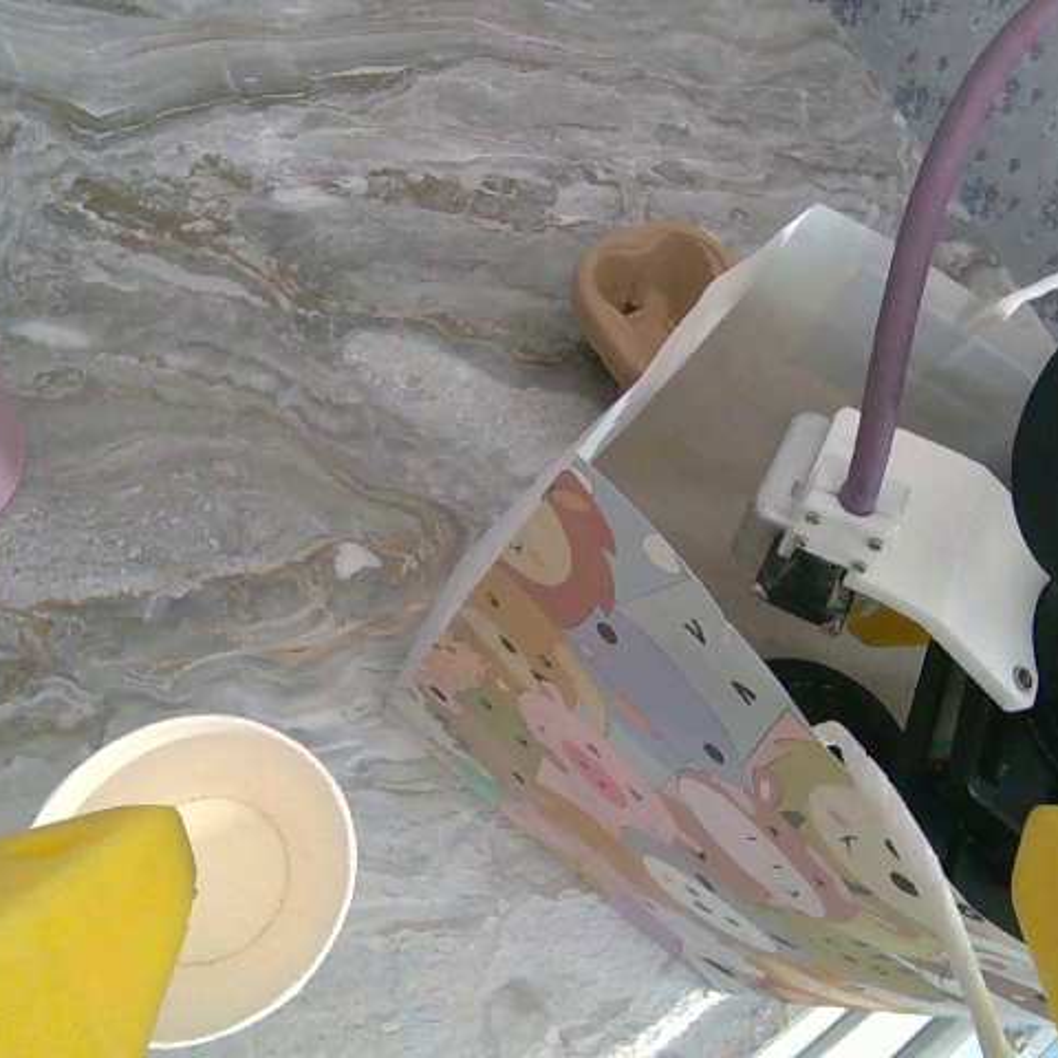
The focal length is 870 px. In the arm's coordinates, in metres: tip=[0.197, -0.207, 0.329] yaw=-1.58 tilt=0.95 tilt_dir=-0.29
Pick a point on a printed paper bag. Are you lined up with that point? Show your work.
Printed paper bag: pixel (649, 662)
Spot straight below the gripper: (335, 922)
Offset right in the image ≈ 0.044 m
Offset up in the image ≈ 0.051 m
Image right, in the arm's axes = (cos(yaw), sin(yaw)) = (cos(-1.58), sin(-1.58)) = (-0.009, -1.000)
Image up, in the arm's axes = (-sin(yaw), cos(yaw)) = (1.000, -0.009)
Move = offset right · image right + offset up · image up = 0.044 · (-0.009, -1.000) + 0.051 · (1.000, -0.009) = (0.051, -0.044) m
New position = tip + move = (0.197, -0.207) + (0.051, -0.044) = (0.248, -0.251) m
Length of the move = √(0.051² + (-0.044)²) = 0.067 m
Lined up (within 0.02 m)? 0.067 ≥ 0.02, so no
